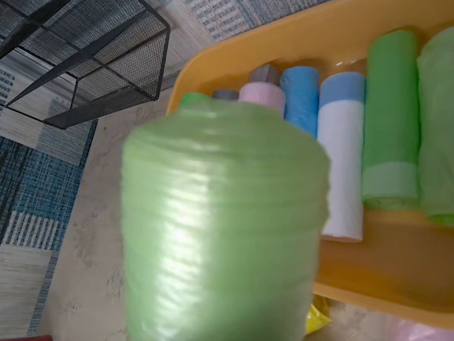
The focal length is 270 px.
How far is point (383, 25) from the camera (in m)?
0.265
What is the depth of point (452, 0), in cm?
22.5
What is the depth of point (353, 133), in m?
0.249
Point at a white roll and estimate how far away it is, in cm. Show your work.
Location: (339, 130)
Opposite edges: (339, 239), (341, 73)
Span in the image = √((341 − 339)² + (239 − 73)²) = 166 px
True span ≈ 14.9 cm
Distance = focal length × true span / span in the image = 270 × 14.9 / 166 = 24.2 cm
